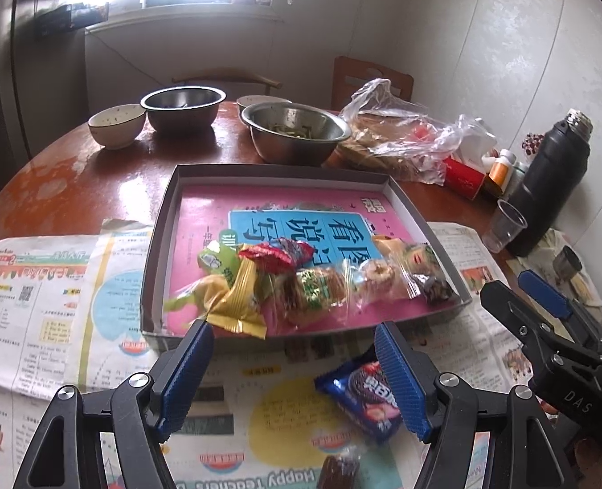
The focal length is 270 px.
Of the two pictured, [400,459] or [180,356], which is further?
[400,459]

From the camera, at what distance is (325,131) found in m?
0.456

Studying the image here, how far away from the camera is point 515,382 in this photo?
21.9 cm

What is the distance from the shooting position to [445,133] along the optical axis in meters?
0.353

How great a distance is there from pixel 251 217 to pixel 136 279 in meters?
0.145

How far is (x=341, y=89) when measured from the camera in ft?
3.552

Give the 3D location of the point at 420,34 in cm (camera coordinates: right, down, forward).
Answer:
(58.0, -101.9, 94.8)

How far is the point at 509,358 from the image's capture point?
0.799 ft

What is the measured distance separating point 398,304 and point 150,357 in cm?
23.4

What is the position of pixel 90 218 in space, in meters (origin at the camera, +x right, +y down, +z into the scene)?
(-0.264, -0.036, 0.271)

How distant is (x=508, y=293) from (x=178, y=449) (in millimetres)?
236

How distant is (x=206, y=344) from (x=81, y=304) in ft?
0.619

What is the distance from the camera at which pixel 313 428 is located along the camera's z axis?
0.566ft

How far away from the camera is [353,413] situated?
16.7cm

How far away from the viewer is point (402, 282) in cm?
24.8

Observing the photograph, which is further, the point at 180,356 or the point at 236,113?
the point at 236,113

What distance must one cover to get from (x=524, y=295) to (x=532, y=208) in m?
0.149

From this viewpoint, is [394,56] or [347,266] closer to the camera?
[347,266]

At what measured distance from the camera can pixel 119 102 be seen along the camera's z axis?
3.171 ft

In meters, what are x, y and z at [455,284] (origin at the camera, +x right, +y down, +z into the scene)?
(0.171, 0.043, 0.269)

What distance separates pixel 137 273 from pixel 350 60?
3.948 ft

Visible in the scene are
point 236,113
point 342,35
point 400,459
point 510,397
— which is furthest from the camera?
point 342,35

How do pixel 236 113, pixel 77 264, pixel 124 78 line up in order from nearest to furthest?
pixel 77 264 < pixel 236 113 < pixel 124 78
